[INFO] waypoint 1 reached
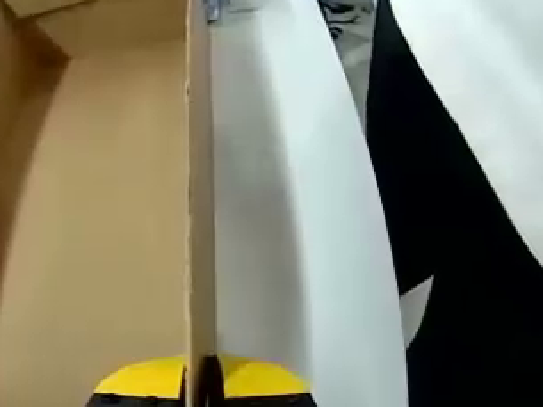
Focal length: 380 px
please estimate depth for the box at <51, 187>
0.194 m
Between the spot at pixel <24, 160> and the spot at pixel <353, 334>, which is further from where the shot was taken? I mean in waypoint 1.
the spot at pixel <24, 160>
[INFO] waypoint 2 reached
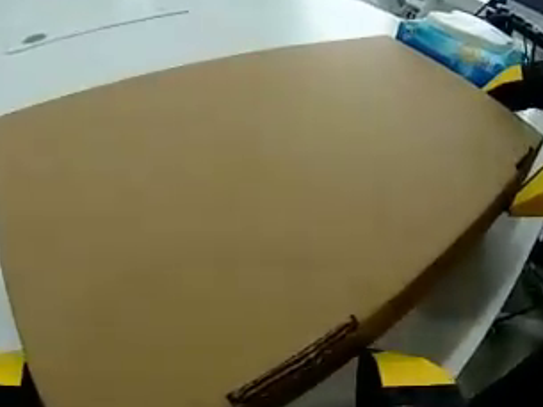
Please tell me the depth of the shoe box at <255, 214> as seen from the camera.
0.122 m
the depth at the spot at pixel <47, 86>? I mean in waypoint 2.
0.335 m
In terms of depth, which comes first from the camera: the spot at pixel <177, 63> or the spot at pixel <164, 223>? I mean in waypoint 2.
the spot at pixel <164, 223>
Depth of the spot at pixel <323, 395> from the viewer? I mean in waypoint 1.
0.149 m
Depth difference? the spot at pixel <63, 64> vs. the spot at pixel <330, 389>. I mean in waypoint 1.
0.104 m
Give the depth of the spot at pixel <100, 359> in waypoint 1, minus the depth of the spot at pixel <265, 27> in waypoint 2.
-0.377 m
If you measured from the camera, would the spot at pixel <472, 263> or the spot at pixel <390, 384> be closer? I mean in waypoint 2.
the spot at pixel <390, 384>
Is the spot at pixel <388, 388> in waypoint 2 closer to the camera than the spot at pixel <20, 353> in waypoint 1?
yep
